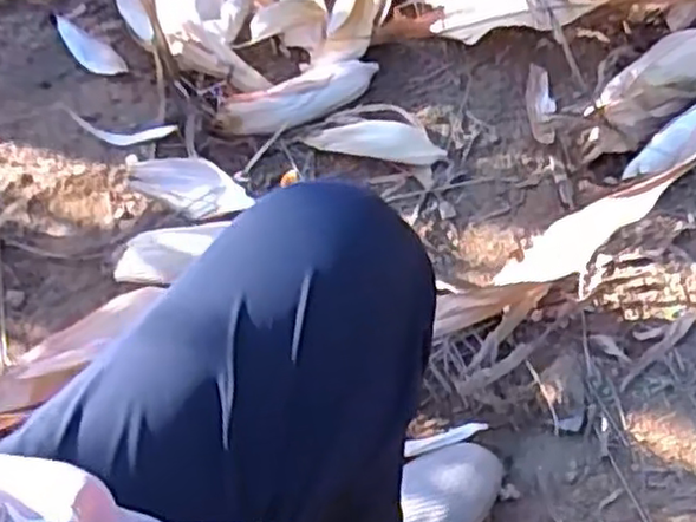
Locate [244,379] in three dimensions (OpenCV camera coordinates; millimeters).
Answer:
(-51, 60, 436)

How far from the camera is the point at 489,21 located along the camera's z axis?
1086 mm

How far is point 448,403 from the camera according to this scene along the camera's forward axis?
0.87 metres

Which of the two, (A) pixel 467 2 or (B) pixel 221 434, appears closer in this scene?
(B) pixel 221 434

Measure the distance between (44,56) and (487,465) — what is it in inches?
39.15

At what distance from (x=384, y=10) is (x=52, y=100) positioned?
498 millimetres

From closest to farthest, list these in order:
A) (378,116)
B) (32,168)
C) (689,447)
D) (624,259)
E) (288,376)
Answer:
1. (288,376)
2. (689,447)
3. (624,259)
4. (378,116)
5. (32,168)

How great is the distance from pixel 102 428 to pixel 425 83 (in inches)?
30.68

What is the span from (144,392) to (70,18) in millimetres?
1085

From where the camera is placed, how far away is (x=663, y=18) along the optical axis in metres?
1.05

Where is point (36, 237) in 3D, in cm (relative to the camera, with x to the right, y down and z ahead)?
(-39.1, -2.6, 115.5)

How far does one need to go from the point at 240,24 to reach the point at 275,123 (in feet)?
0.62

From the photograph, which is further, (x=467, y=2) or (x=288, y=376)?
(x=467, y=2)

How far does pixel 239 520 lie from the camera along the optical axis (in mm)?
440

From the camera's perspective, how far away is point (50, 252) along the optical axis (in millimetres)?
1142

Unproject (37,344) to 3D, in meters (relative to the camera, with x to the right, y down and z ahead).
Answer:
(-0.355, 0.099, 1.044)

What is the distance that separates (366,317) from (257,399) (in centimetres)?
7.0

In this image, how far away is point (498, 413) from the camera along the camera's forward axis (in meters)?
0.83

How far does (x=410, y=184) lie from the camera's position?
3.376 feet

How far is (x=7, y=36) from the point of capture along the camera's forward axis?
4.669ft

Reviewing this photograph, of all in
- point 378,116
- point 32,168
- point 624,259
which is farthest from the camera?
point 32,168

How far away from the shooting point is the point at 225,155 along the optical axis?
1.15m

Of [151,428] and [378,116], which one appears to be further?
[378,116]
